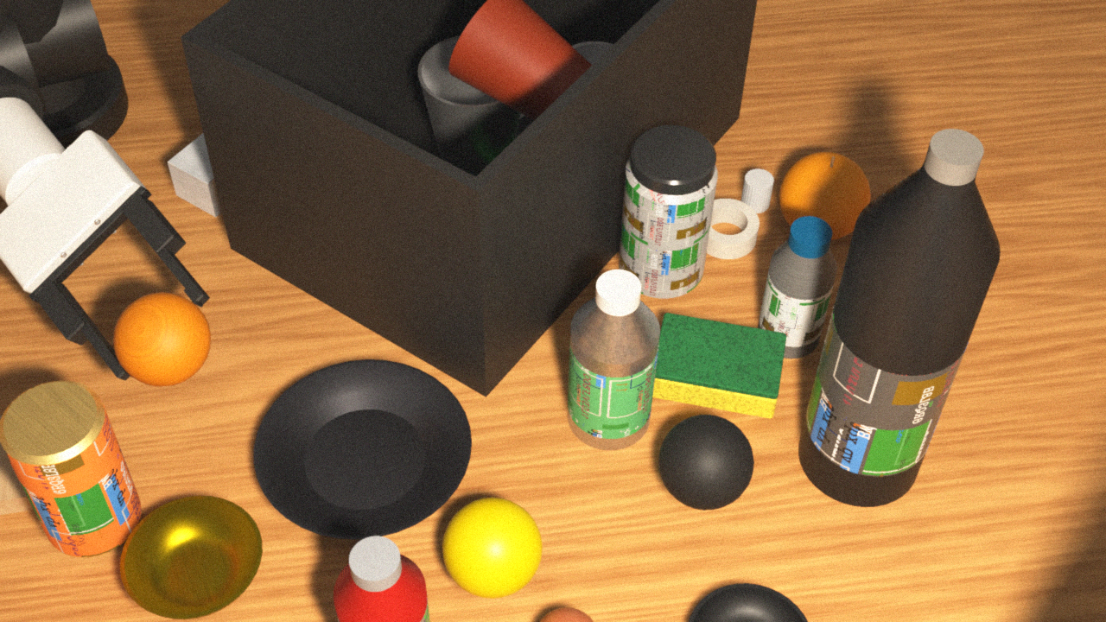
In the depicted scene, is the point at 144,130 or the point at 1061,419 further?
the point at 144,130

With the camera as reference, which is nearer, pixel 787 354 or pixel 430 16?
pixel 787 354

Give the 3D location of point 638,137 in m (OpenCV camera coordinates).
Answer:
(0.064, -0.130, 1.066)

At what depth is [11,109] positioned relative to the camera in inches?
41.72

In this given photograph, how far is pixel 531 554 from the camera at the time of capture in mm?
934

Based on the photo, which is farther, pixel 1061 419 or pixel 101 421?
pixel 1061 419

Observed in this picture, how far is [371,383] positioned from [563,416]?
14.6cm

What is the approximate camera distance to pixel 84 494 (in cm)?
92.5

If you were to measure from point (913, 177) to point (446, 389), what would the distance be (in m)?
0.388

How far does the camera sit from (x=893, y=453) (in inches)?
38.01

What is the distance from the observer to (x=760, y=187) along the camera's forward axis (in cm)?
118.1

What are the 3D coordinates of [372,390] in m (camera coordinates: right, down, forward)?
(-0.134, 0.059, 1.064)

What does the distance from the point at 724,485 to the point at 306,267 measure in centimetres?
37.2

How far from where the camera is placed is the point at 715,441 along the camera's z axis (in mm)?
972

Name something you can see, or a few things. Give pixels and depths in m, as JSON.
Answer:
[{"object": "can", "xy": [71, 467], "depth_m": 0.900}, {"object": "bottle", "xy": [800, 286], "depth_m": 1.039}]

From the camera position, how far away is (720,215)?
1.187 m

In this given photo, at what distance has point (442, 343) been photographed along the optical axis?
3.479 feet

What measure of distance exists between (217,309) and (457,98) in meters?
0.280
